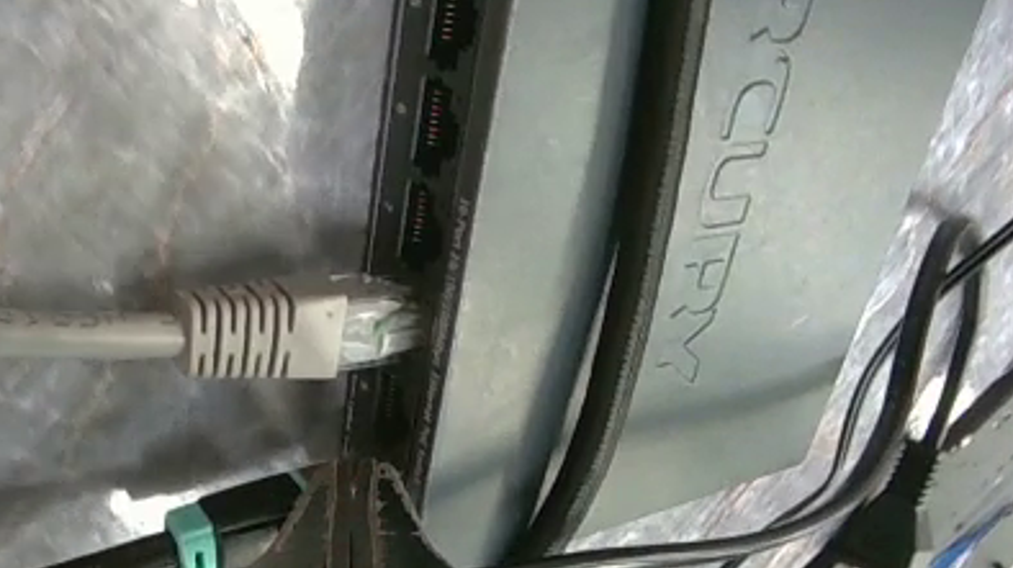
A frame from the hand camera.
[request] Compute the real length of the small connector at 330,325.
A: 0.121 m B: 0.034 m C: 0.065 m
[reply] B: 0.034 m
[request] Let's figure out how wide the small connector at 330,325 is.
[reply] 0.014 m
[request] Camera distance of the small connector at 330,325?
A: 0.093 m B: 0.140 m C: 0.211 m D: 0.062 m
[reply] B: 0.140 m
